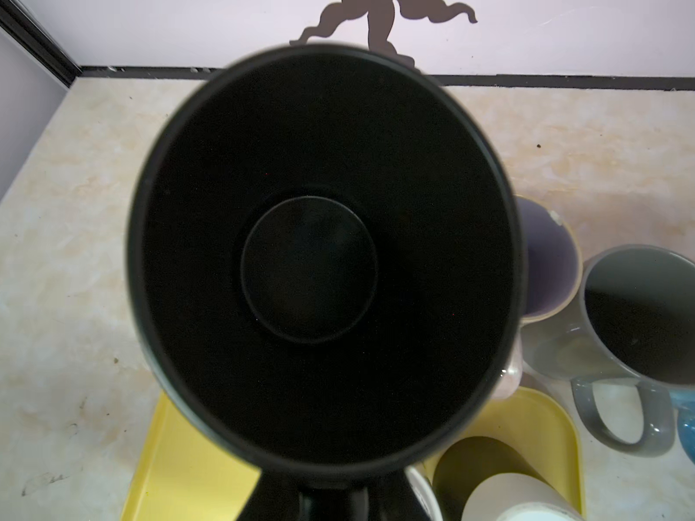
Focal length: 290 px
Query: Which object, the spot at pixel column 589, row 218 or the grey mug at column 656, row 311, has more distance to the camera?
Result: the spot at pixel column 589, row 218
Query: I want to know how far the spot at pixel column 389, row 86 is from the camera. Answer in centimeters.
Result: About 7.0 cm from the camera.
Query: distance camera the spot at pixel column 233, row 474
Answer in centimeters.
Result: 27.7 cm or so.
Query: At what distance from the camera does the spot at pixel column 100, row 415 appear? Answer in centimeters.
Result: Looks like 30.7 cm.
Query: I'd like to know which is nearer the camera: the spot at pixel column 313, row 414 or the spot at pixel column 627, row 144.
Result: The spot at pixel column 313, row 414, it seems.
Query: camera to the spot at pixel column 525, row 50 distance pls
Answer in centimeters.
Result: It's roughly 38.6 cm from the lens.
